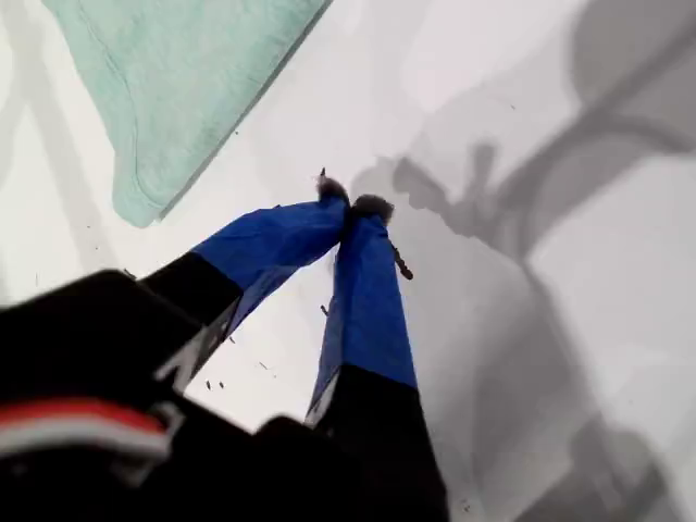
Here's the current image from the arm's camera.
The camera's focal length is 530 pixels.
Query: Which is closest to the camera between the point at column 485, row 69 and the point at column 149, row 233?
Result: The point at column 485, row 69
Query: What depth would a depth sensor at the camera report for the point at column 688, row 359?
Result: 0.148m
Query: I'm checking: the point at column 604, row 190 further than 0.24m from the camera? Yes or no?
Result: No
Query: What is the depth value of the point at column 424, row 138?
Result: 0.184m
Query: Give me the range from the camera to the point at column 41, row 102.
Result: 0.340m
